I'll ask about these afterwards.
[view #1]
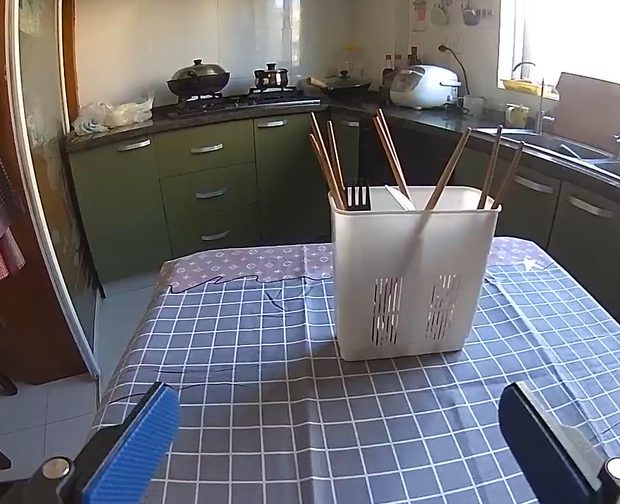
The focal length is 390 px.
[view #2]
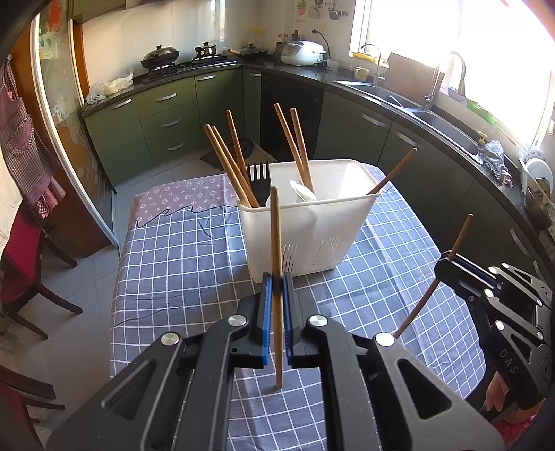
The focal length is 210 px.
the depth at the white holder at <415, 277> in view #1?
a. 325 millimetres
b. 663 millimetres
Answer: a. 325 millimetres
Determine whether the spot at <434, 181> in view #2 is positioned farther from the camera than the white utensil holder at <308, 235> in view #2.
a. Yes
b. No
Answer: a. Yes
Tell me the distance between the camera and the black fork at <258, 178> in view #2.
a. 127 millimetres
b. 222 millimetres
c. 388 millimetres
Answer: b. 222 millimetres
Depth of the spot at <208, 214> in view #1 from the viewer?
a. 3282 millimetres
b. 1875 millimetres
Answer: b. 1875 millimetres
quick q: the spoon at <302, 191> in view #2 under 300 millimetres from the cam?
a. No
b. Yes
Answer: b. Yes
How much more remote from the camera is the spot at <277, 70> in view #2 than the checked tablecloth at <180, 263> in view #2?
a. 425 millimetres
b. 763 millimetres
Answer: b. 763 millimetres
